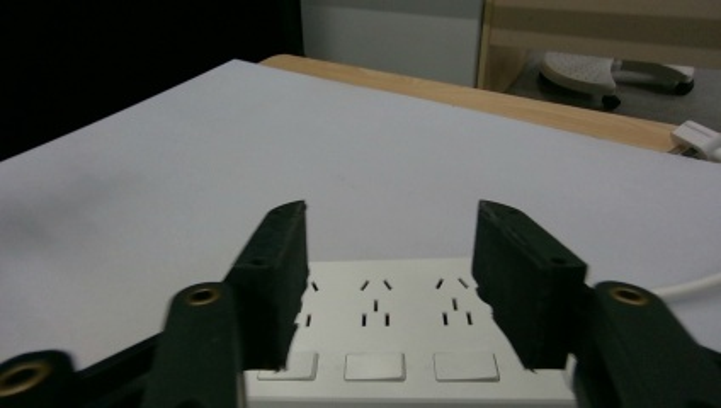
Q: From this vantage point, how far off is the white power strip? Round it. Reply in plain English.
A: It's 7 inches away.
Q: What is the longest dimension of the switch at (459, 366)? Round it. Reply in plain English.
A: around 1 inch
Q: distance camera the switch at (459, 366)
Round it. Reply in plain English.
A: 7 inches or so.
